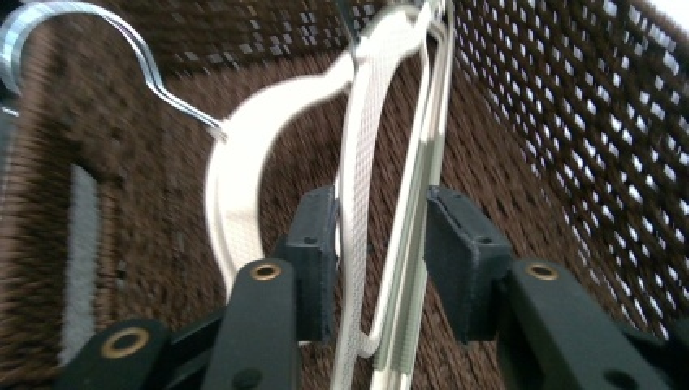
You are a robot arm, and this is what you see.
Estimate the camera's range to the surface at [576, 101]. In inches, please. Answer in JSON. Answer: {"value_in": 8.4}
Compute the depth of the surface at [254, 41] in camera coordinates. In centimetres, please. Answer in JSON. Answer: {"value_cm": 28.1}
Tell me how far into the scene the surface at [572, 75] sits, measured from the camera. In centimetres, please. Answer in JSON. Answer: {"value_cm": 21.0}
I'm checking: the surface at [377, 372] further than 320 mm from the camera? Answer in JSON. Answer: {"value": false}
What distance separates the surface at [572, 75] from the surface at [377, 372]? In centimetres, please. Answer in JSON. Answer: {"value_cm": 20.7}
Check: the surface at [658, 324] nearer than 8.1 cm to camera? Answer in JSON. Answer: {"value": false}
